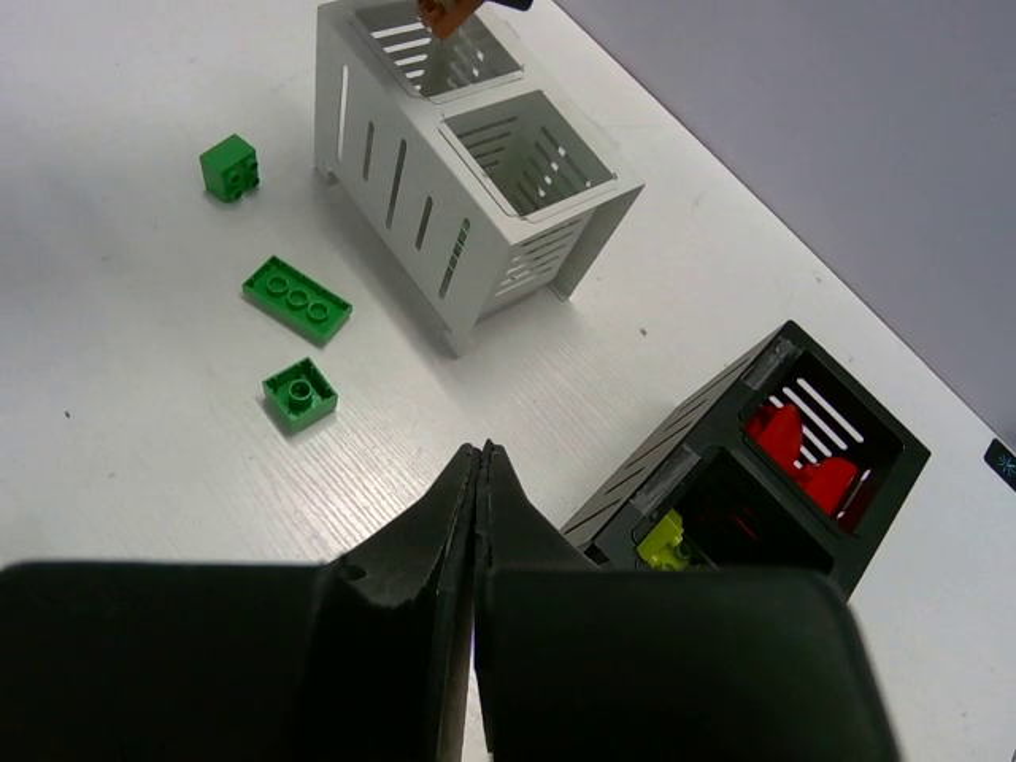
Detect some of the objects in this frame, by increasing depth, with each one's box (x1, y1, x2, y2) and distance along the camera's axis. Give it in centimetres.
1. white storage box: [316, 0, 641, 354], 33.0 cm
2. black storage box: [564, 322, 929, 594], 36.3 cm
3. green toy brick: [262, 359, 338, 433], 38.3 cm
4. green toy brick: [243, 257, 352, 344], 40.9 cm
5. green toy brick: [200, 135, 260, 203], 41.0 cm

